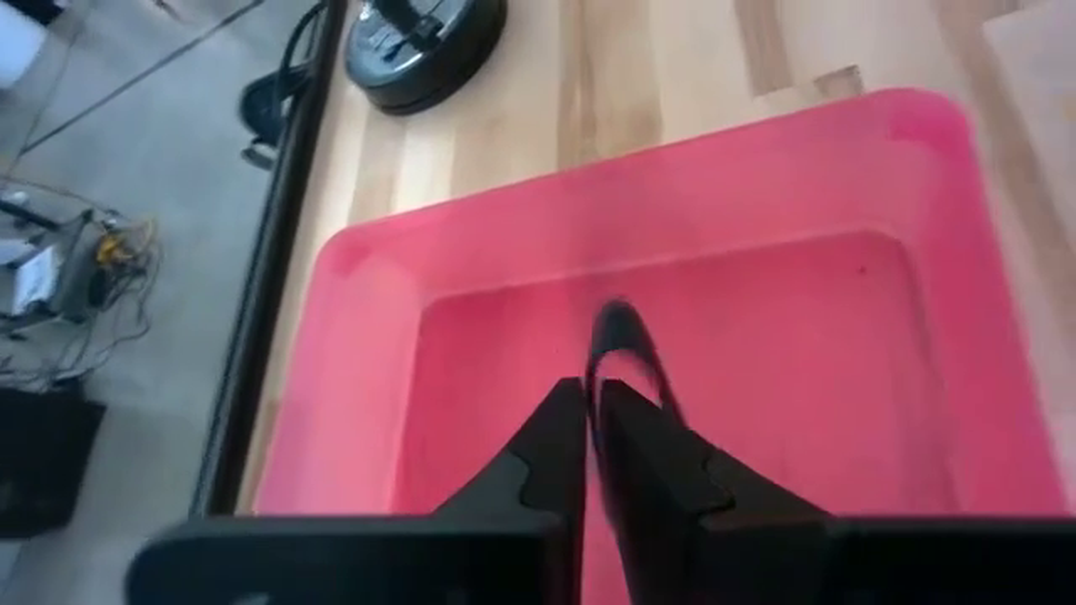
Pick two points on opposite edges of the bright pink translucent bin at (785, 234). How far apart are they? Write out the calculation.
Physical size ~ 25.5 cm
Opposite edges: (306, 302), (1011, 302)
Size in the image = 1011 - 306 = 705 px
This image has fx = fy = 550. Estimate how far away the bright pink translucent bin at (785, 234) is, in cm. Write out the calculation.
Depth = focal length * physical size / size in the image = 550 * 25.5 / 705 = 19.9 cm
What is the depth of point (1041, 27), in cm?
20.4
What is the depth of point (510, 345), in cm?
26.7
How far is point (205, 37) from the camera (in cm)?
298.6
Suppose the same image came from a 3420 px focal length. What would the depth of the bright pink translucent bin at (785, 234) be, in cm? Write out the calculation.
Depth = focal length * physical size / size in the image = 3420 * 25.5 / 705 = 123.7 cm
